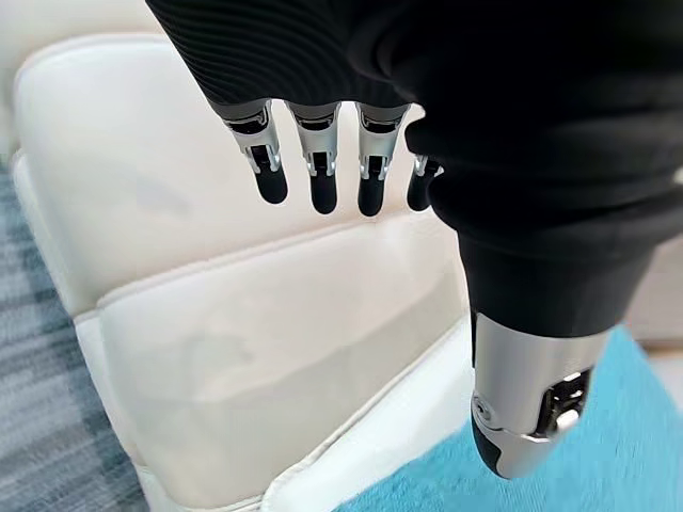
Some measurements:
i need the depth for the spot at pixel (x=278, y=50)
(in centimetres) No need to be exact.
7 cm.

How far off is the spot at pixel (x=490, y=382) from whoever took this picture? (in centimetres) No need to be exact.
Looks like 7 cm.

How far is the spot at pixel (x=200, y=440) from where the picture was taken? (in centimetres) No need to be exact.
About 28 cm.

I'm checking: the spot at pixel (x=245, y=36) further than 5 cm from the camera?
Yes

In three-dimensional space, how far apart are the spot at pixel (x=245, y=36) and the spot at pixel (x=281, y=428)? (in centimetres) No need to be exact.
Around 29 cm.

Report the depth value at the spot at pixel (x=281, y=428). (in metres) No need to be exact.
It's roughly 0.29 m from the lens.

